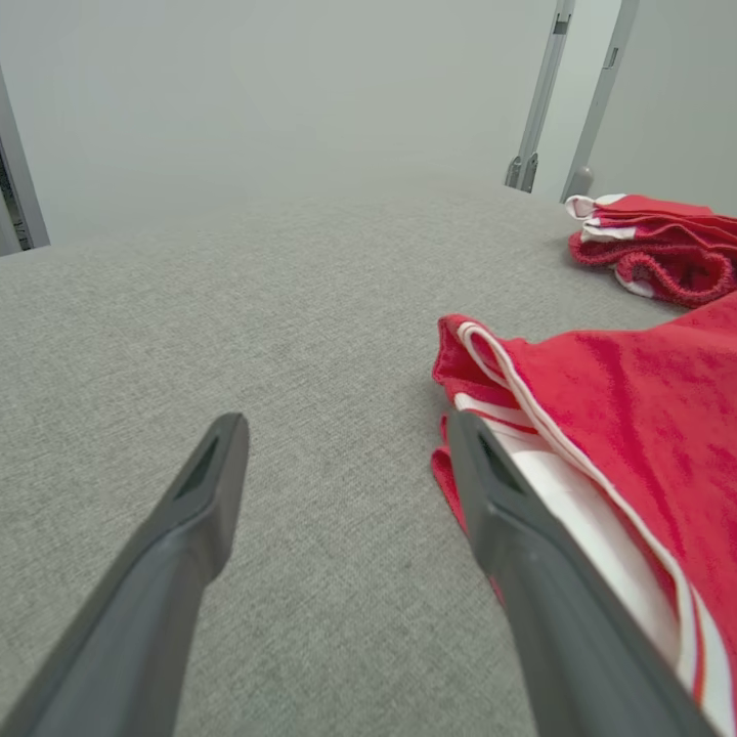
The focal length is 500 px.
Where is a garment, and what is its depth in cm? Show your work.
Location: (682, 252)
Edge pixels: (678, 303), (695, 206)
Size in the image = sqrt((695 - 678)^2 + (303 - 206)^2) = 98 px
Physical size ≈ 6.2 cm
Depth = focal length * physical size / size in the image = 500 * 6.2 / 98 = 31.6 cm
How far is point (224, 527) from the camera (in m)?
0.084
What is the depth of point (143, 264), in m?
0.299
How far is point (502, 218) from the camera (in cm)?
41.7
